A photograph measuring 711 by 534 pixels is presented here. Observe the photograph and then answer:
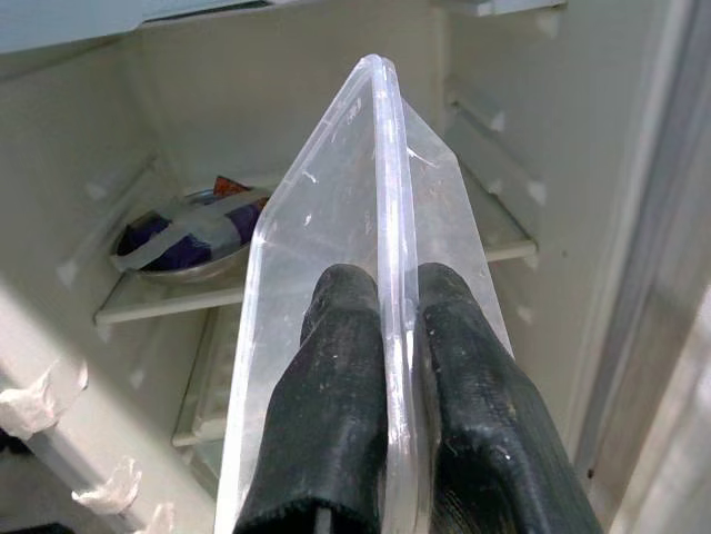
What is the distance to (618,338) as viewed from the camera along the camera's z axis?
0.295 metres

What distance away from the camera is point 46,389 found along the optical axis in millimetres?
310

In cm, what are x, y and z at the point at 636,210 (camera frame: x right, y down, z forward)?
(16.2, -2.9, 25.6)

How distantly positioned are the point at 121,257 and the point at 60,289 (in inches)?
2.63

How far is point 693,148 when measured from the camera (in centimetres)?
21.3

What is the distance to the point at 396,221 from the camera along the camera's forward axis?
0.093 meters

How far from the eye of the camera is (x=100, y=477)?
35.5 centimetres

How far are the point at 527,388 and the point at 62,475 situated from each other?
1.277 ft

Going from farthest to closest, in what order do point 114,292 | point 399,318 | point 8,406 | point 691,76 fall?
point 114,292 → point 8,406 → point 691,76 → point 399,318

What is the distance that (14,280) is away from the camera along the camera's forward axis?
30.0cm

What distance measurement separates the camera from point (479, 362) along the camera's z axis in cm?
6.2

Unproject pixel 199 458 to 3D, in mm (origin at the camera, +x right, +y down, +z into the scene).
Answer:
(-166, 210, 471)

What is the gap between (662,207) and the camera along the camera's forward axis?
23.6cm

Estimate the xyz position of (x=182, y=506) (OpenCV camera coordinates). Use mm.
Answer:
(-182, 257, 465)

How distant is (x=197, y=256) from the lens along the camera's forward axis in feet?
1.274

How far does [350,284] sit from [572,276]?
30.2cm

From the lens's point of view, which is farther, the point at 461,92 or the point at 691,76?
the point at 461,92

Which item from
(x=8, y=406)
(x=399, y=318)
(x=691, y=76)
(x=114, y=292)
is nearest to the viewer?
(x=399, y=318)

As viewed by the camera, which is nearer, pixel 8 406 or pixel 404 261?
pixel 404 261

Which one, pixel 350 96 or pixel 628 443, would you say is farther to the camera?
pixel 628 443

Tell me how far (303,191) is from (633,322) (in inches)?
8.95

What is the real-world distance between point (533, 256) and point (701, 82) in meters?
0.198

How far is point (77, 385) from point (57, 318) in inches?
2.13
